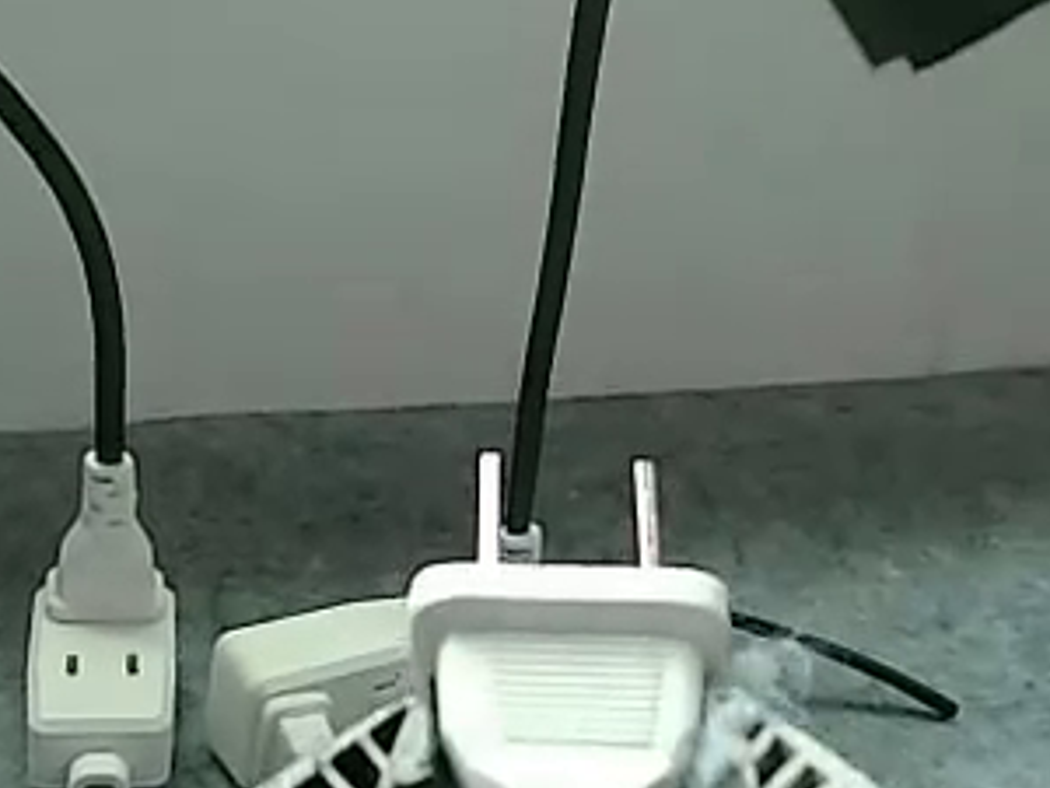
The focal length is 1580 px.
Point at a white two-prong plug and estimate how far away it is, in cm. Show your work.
Position in the image: (99, 625)
Edge pixels: (97, 783), (108, 468)
Size in the image = sqrt((108 - 97)^2 + (783 - 468)^2) = 315 px
Physical size ≈ 6.2 cm
Depth = focal length * physical size / size in the image = 1580 * 6.2 / 315 = 31.1 cm
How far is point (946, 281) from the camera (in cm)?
55.6
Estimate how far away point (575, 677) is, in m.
0.124
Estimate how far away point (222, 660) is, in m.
0.318
